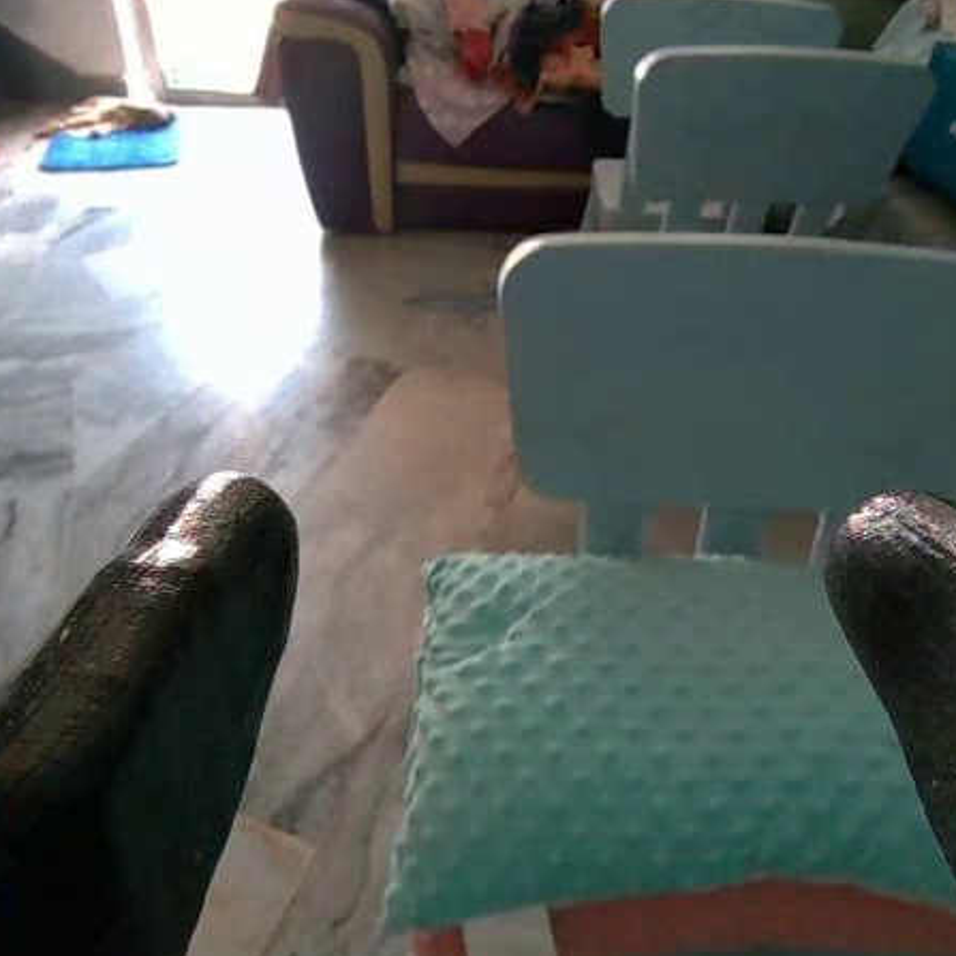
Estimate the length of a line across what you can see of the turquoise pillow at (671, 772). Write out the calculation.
Actual span ≈ 21.1 cm
Edges: (665, 561), (675, 890)
Span in pixels = √((675 − 665)² + (890 − 561)²) = 329 px
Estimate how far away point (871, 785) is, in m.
0.46
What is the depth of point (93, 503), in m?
1.28
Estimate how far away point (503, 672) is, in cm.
51.9
